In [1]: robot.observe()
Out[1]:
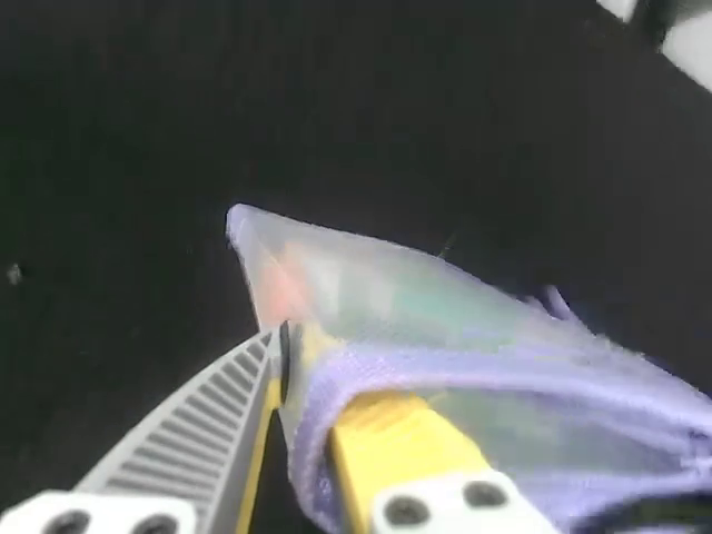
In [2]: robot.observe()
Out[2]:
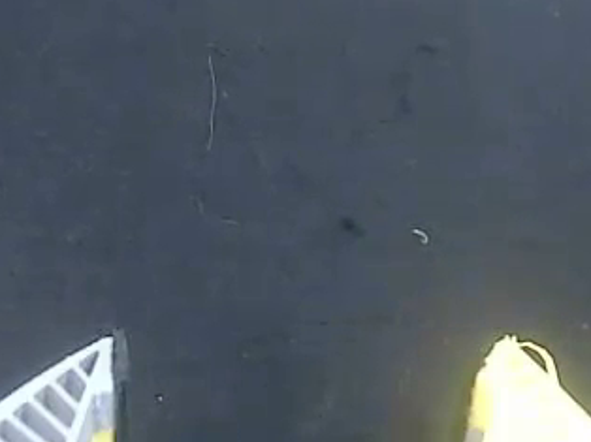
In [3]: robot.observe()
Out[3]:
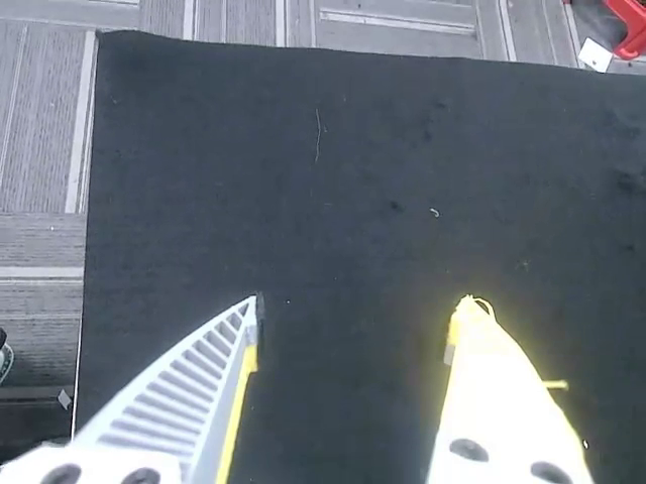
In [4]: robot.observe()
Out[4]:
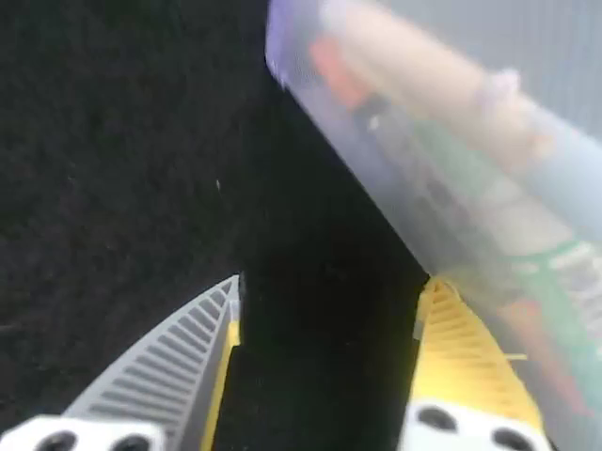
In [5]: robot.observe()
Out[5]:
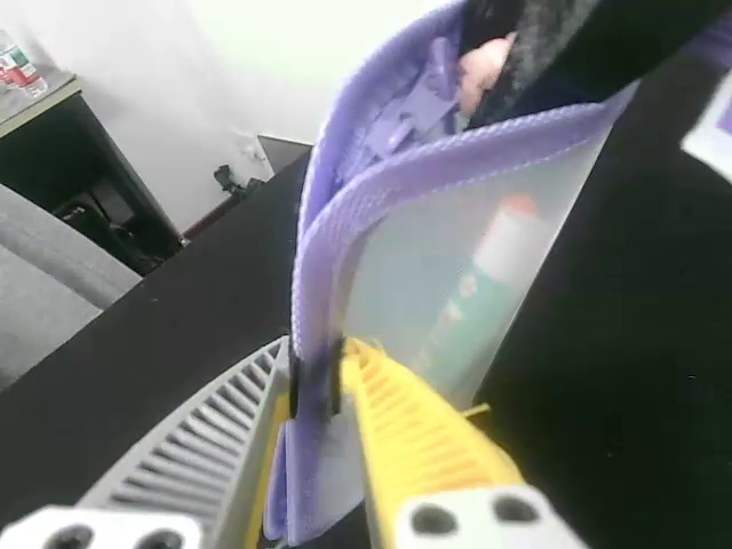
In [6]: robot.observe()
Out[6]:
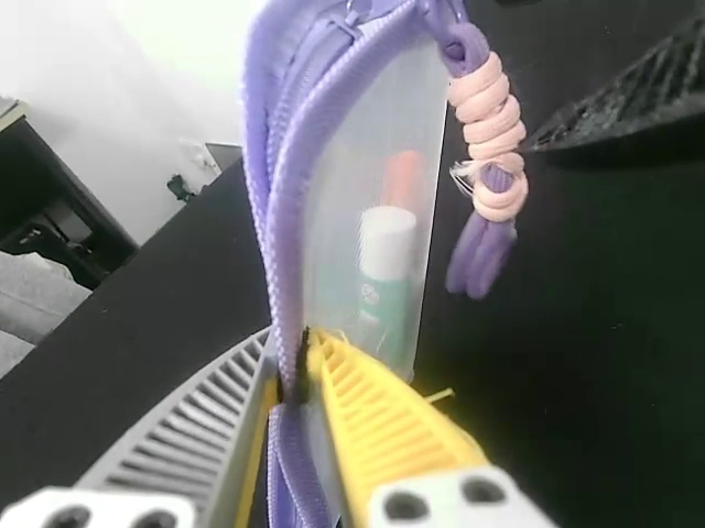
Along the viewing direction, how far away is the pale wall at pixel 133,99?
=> Approx. 1546 mm
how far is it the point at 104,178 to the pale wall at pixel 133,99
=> Approx. 262 mm
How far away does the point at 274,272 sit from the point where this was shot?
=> Approx. 113 mm
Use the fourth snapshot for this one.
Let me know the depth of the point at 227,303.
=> Approx. 117 mm
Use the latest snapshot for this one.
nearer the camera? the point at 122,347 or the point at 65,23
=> The point at 122,347
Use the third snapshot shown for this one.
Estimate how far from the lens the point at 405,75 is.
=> Approx. 373 mm
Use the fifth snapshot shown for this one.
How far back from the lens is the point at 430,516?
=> Approx. 77 mm
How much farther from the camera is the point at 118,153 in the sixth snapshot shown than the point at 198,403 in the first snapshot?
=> 1477 mm
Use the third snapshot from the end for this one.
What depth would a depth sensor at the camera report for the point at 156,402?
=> Approx. 82 mm
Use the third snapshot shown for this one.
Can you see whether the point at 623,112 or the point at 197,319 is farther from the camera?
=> The point at 623,112
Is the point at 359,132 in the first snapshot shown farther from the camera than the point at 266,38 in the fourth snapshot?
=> Yes
